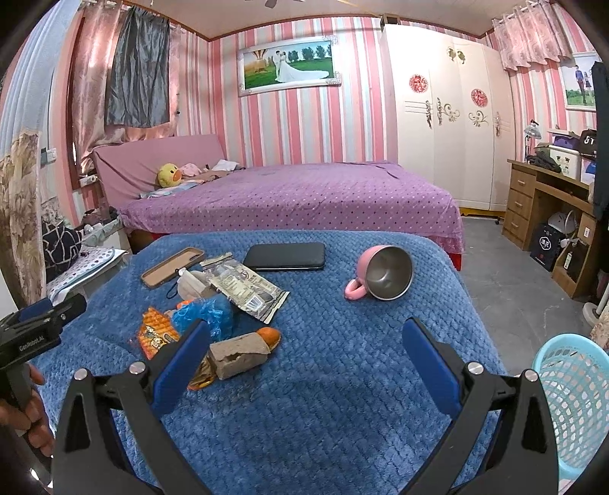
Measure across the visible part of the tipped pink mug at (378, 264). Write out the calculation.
Real size ≈ 7.6 cm
Edges: (378, 299), (379, 245)
Size in the image = √((379 − 378)² + (299 − 245)²) = 54 px
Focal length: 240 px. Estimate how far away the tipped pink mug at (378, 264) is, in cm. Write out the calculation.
Depth = focal length × real size / size in the image = 240 × 7.6 / 54 = 33.8 cm
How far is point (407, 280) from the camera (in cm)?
32.6
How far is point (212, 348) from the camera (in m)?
0.199
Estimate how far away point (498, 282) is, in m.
1.069
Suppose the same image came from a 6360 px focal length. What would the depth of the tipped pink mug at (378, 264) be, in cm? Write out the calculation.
Depth = focal length × real size / size in the image = 6360 × 7.6 / 54 = 895.1 cm
